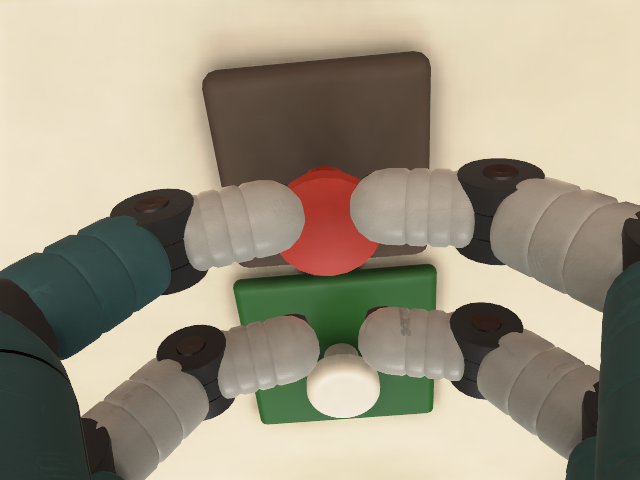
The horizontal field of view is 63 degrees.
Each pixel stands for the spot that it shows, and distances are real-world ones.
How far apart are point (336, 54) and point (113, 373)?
0.198m

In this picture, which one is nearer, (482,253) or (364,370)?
(482,253)

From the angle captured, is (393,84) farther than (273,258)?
No

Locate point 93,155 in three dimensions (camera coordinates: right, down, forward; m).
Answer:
(-0.093, -0.035, 0.215)

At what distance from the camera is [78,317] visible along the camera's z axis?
0.274 ft

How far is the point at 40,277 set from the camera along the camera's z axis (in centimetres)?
8.2

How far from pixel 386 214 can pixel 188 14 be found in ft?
0.428

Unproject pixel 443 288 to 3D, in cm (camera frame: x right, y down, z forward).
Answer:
(5.9, 2.3, 25.1)

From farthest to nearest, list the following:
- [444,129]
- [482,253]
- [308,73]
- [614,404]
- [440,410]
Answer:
1. [440,410]
2. [444,129]
3. [308,73]
4. [482,253]
5. [614,404]

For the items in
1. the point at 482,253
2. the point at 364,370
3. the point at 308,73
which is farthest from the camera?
the point at 364,370

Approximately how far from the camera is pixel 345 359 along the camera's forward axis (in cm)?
23.4

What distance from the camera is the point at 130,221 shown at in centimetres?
9.6

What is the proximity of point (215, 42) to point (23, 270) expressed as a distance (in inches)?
5.35

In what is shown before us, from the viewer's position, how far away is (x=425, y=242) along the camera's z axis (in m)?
0.105

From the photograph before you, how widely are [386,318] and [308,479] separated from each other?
0.774 feet

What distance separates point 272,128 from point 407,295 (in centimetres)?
10.1

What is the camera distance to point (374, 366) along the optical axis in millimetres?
124

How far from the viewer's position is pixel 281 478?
0.320 metres

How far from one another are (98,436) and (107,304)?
0.030m

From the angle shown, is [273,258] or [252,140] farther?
[273,258]

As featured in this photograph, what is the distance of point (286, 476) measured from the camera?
0.319 metres

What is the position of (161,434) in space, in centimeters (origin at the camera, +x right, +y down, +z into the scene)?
(-3.2, 4.0, 10.6)

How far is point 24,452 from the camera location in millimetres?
53
